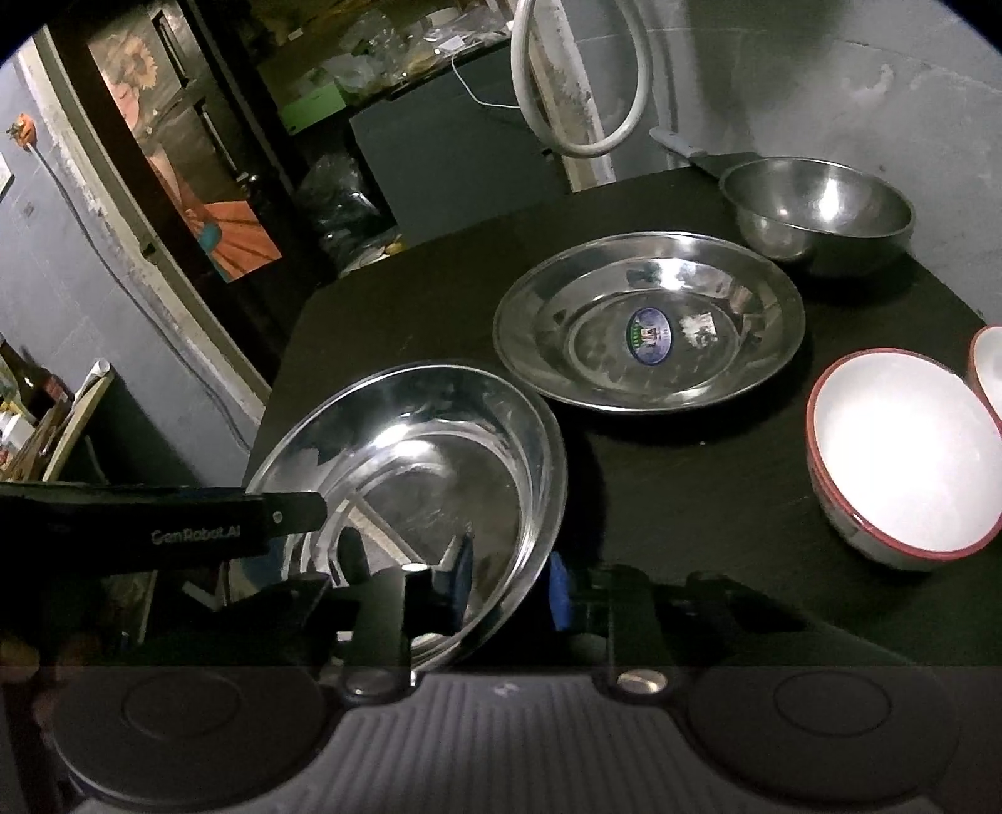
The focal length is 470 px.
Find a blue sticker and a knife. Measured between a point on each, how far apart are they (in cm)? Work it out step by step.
Blue sticker: pixel (649, 324), depth ≈ 22.7 cm
Knife: pixel (681, 151), depth ≈ 36.1 cm
Offset across the image ≈ 23.3 cm
Depth offset = 36.1 − 22.7 = 13.4 cm
Straight-line distance = √(offset across the image² + depth offset²) = √(23.3² + 13.4²) = 26.9 cm
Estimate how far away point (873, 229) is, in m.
0.188
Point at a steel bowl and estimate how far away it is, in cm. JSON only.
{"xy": [818, 207], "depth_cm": 21.5}
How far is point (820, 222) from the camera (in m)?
0.217
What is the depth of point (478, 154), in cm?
85.7
